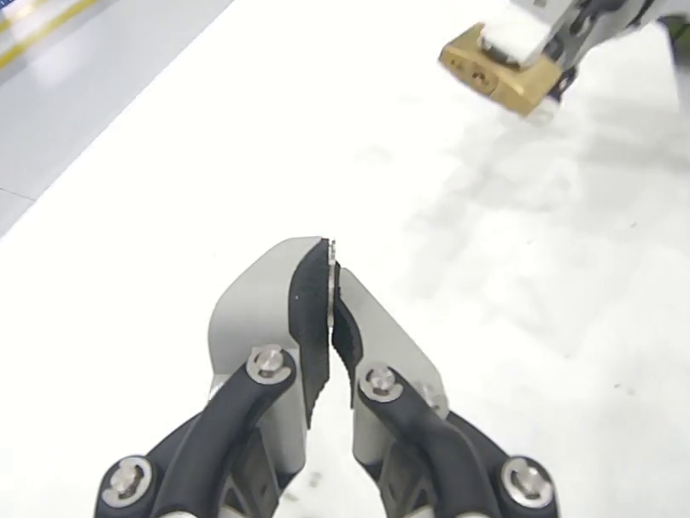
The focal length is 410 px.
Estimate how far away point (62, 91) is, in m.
1.555
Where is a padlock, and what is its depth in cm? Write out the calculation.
Location: (501, 70)
Edges: (449, 41), (547, 94)
Size in the image = sqrt((547 - 449)^2 + (94 - 41)^2) = 111 px
Real size: about 4.6 cm
Depth = focal length * real size / size in the image = 410 * 4.6 / 111 = 17.0 cm
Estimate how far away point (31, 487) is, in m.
0.249
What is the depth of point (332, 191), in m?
0.378
